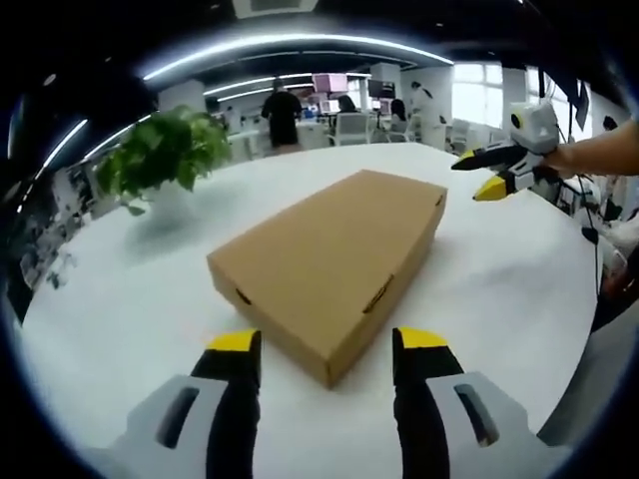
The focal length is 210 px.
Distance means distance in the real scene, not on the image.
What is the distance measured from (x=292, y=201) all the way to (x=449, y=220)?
1.161 feet

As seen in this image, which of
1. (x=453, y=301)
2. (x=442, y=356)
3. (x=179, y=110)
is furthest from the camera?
(x=179, y=110)

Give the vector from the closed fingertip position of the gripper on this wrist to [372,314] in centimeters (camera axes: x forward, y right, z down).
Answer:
(1.6, 3.5, 0.4)

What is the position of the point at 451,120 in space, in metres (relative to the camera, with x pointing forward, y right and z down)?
(3.760, 2.930, -2.775)

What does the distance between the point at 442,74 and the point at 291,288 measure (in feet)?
20.93

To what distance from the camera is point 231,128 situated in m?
4.39

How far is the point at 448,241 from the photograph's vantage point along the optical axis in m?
0.32

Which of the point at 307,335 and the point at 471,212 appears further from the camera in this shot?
the point at 471,212

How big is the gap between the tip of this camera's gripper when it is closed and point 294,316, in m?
0.02

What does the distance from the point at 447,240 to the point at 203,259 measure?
16.78 inches

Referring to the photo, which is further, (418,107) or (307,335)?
(418,107)

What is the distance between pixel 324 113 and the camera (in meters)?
3.00

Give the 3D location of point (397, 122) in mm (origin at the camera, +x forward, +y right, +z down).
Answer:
(2787, 1093, -1794)

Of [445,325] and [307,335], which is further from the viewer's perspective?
[445,325]

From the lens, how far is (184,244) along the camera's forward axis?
1.207 feet

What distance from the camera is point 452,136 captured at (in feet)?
11.77

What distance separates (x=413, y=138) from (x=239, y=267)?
3549 millimetres

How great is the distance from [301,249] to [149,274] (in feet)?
1.13

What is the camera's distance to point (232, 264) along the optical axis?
16.8 cm

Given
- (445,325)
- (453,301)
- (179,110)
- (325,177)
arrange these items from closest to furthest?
(445,325) → (453,301) → (179,110) → (325,177)

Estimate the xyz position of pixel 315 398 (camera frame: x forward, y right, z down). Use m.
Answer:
(0.149, -0.011, 0.143)

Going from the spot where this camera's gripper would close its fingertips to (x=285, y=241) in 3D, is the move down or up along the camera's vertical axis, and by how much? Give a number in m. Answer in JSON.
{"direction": "up", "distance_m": 0.047}

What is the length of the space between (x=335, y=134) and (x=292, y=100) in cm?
73.4

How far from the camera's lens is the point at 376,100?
10.410 ft

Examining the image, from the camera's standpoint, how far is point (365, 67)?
15.693ft

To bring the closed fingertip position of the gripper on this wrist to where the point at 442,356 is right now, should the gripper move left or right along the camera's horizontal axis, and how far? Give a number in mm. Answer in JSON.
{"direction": "right", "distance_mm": 53}

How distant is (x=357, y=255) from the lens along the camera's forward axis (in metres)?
0.17
